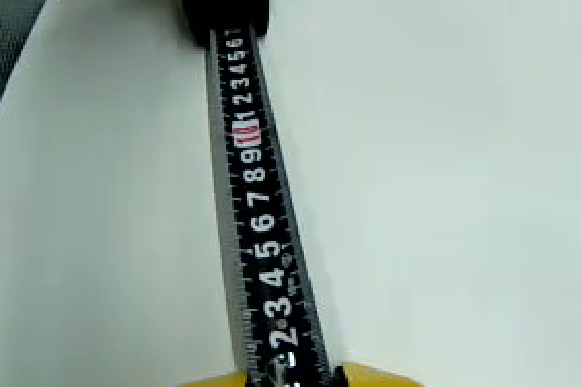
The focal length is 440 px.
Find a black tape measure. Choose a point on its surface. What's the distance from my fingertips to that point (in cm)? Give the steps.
Where the fingertips would meet: at (311, 366), depth ≈ 12.5 cm
Black tape measure: at (272, 297), depth ≈ 12.7 cm
Ahead = object depth - fingertip depth = 12.7 - 12.5 = 0.2 cm
Right of the fingertips ≈ -1.2 cm
Down from the fingertips ≈ -2.3 cm
Straight-line distance = √(ahead² + right² + down²) = √(0.2² + (-1.2)² + (-2.3)²) = 2.6 cm
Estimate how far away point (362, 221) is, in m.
0.158
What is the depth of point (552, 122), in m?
0.183
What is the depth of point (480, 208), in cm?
15.8
